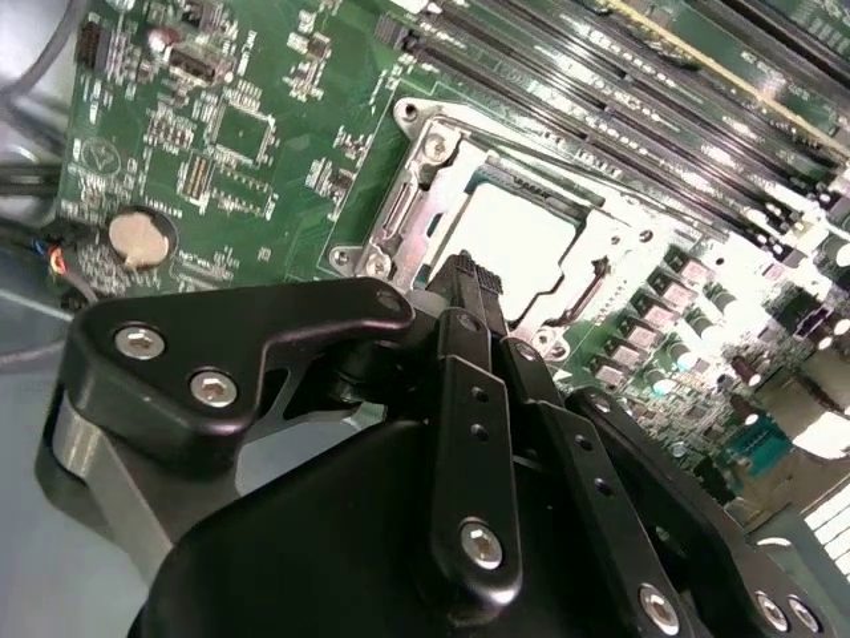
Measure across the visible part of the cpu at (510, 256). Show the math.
Physical span ≈ 4.2 cm
Endpoints: (454, 228), (556, 279)
Apparent span = sqrt((556 - 454)^2 + (279 - 228)^2) = 114 px
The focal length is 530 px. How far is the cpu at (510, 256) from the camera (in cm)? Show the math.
Distance from the camera = focal length * physical span / apparent span = 530 * 4.2 / 114 = 19.5 cm
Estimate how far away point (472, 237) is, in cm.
17.9
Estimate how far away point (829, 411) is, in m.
0.196
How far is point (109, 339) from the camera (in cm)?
7.1
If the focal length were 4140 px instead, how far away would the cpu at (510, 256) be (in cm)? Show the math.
Distance from the camera = focal length * physical span / apparent span = 4140 * 4.2 / 114 = 152.5 cm
